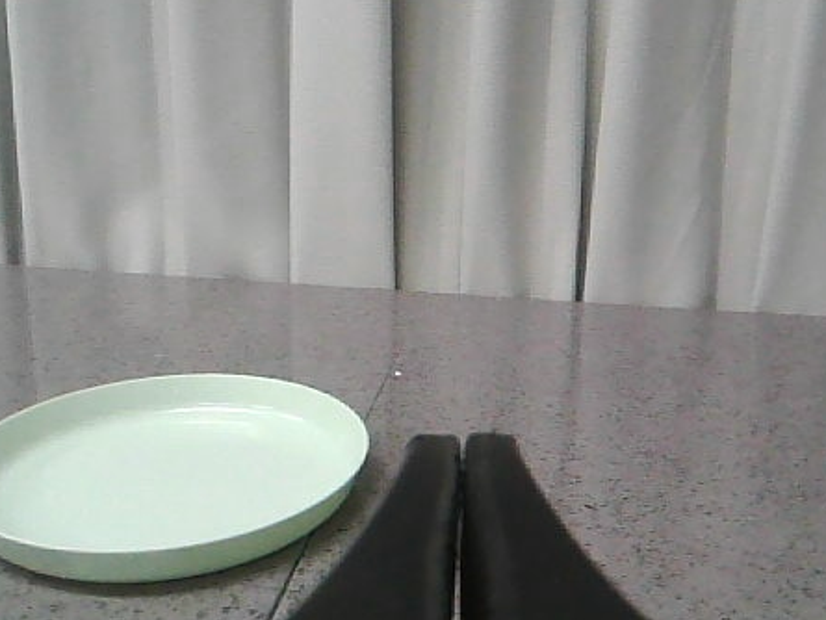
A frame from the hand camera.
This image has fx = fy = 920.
1. How much more forward travel do the fingers need to be level with the mint-green plate at (175,476)?
1. 22.2 inches
2. 43.9 inches
3. 11.2 inches
4. 86.8 inches
3
2. how much to nudge the hand left or right for the mint-green plate at (175,476)
1. left 5.5 inches
2. right 5.5 inches
1
